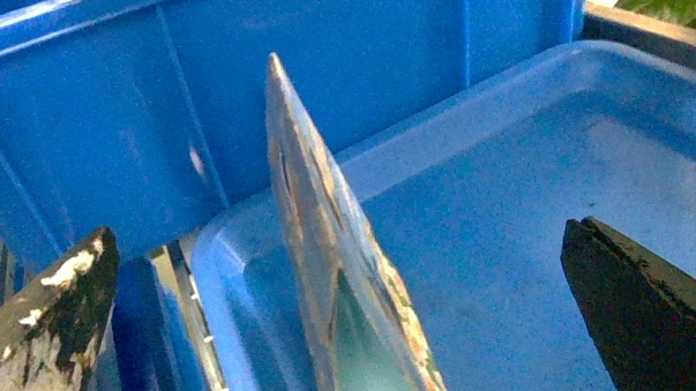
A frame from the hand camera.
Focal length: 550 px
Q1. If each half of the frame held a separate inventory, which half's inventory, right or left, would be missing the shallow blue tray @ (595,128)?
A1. Left.

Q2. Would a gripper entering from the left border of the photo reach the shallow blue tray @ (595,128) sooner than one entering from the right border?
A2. No.

